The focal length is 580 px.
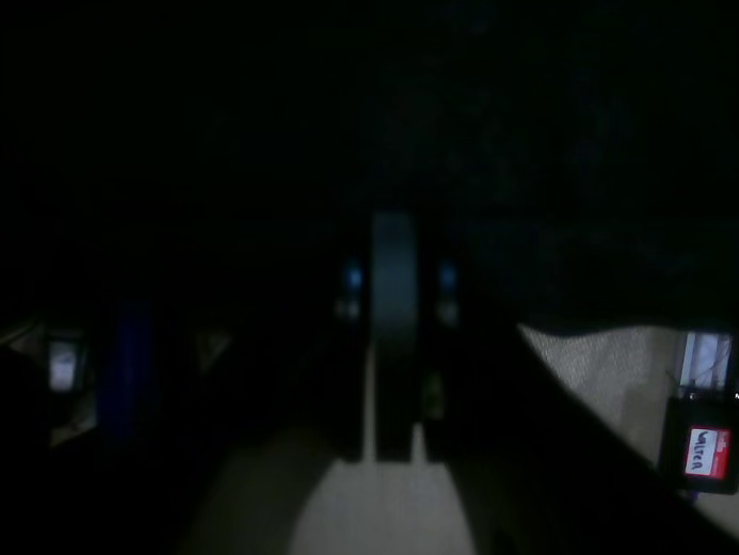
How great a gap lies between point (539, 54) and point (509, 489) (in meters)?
0.089

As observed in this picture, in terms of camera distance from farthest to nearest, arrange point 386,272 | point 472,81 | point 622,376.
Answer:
1. point 622,376
2. point 472,81
3. point 386,272

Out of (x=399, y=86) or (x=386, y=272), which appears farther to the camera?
(x=399, y=86)

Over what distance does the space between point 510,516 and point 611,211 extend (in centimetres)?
7.8

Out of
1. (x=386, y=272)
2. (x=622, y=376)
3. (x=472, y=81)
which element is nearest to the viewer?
(x=386, y=272)

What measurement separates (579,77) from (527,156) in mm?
19

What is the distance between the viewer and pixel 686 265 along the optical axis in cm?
12.5

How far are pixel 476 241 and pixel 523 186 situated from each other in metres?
0.016

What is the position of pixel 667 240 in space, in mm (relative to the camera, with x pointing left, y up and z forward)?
(-65, 8, 124)

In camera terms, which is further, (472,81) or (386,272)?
(472,81)

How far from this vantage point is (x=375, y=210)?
13.0 centimetres

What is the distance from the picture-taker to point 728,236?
0.400ft

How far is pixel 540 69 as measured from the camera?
0.392 feet

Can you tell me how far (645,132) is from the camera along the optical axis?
0.392 ft

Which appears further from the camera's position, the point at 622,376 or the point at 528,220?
the point at 622,376

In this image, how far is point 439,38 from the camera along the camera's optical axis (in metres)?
0.120

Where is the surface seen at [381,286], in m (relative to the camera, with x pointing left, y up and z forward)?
(-0.002, -0.001, 0.095)

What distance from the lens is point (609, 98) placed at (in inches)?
4.69

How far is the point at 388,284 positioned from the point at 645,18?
3.03 inches

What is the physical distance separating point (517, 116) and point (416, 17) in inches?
1.15

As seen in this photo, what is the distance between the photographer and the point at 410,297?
9.5cm

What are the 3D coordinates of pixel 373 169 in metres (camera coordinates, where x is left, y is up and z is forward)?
(-0.001, 0.024, 0.128)

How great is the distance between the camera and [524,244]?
129 millimetres
